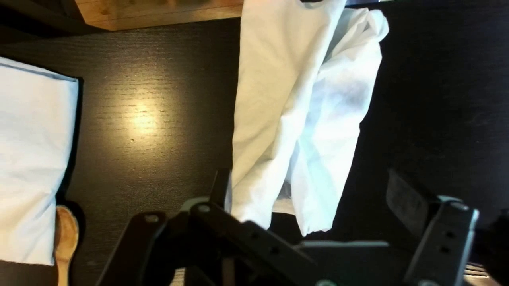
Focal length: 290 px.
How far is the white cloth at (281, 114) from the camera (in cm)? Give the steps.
Actual size ~ 15.0 cm
Endpoints: (235, 111), (361, 120)
Size in the image = sqrt((361 - 235)**2 + (120 - 111)**2) = 126 px
Depth = focal length * actual size / size in the image = 290 * 15.0 / 126 = 34.5 cm
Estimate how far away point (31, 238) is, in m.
0.387
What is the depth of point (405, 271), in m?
0.080
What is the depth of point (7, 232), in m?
0.380
